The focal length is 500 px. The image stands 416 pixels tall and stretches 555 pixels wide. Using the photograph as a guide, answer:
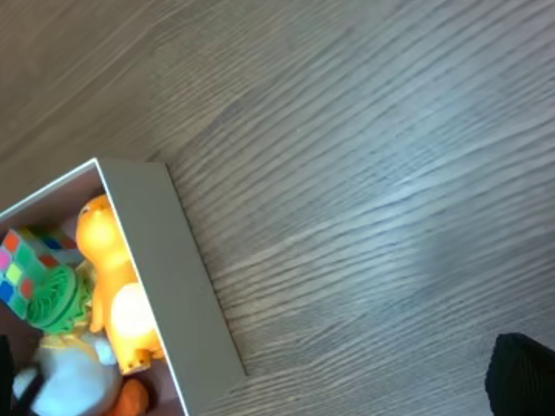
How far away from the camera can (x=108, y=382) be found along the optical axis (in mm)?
404

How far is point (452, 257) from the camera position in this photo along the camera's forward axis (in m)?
0.357

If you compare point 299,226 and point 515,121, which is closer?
point 515,121

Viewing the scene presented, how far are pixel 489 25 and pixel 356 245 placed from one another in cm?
17.8

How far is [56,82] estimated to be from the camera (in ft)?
1.570

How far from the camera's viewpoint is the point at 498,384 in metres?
0.096

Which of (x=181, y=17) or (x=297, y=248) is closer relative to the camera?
(x=297, y=248)

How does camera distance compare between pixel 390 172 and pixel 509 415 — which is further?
pixel 390 172

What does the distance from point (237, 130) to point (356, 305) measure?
0.545ft

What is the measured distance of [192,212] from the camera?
16.82 inches

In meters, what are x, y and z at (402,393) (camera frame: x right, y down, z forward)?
(0.088, 0.131, 0.371)

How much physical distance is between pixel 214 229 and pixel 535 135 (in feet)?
0.807

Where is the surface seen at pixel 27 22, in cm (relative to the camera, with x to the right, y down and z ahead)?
(-25.9, -19.2, 49.1)

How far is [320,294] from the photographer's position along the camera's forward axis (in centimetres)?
38.9

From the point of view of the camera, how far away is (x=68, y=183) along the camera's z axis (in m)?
0.372

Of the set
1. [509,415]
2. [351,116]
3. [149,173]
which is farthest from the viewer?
[149,173]

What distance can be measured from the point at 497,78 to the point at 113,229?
29.5 centimetres

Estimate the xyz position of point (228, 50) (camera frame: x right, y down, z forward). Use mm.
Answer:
(-42, -132, 413)

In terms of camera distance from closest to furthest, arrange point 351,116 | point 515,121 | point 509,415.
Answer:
point 509,415 < point 515,121 < point 351,116

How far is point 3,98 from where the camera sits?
0.504 meters

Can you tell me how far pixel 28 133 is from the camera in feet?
1.614

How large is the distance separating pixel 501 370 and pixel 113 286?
33.3 centimetres

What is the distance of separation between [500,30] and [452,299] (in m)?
0.186
